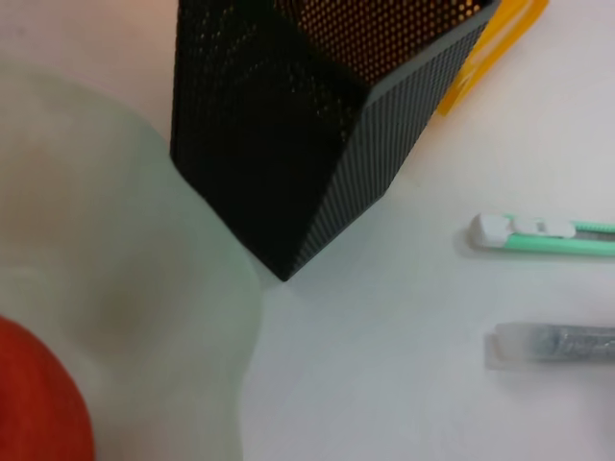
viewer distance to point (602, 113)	14 in
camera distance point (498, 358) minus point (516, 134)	-3 in
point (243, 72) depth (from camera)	7 in
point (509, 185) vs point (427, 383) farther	point (509, 185)
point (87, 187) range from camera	8 in
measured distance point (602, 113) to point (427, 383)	9 in
